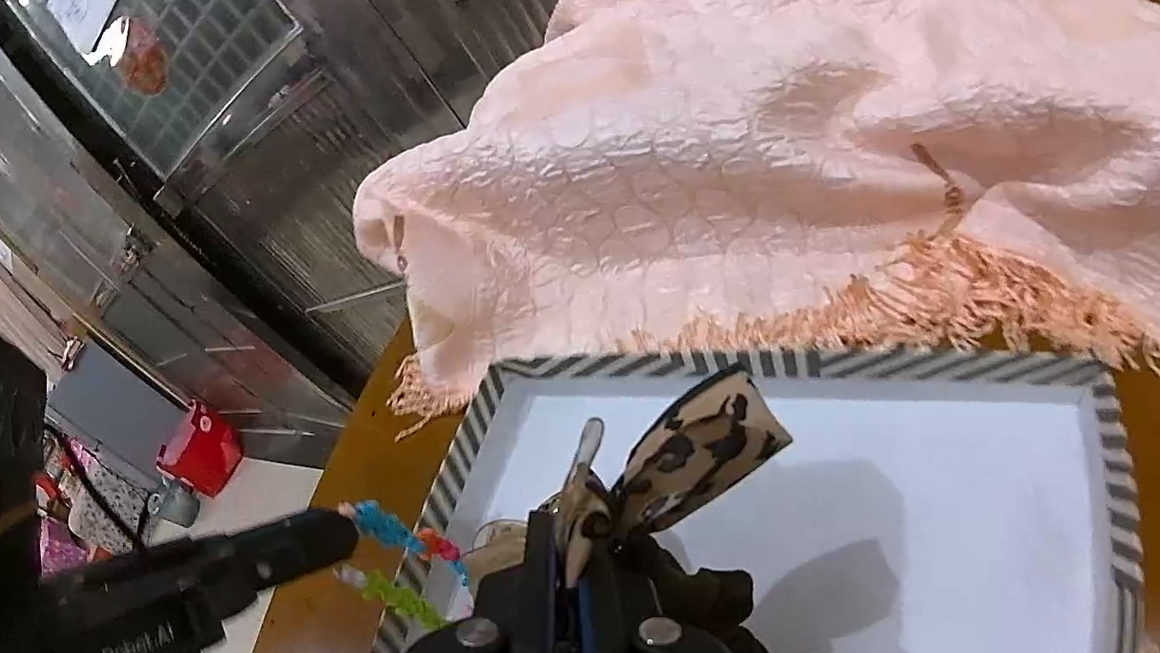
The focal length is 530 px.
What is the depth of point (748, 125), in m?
0.23
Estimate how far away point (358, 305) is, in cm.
114.1
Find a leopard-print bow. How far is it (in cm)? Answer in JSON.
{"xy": [717, 430], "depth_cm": 11.8}
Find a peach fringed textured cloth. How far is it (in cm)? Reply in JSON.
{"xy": [793, 118], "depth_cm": 23.3}
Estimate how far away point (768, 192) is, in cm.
25.9
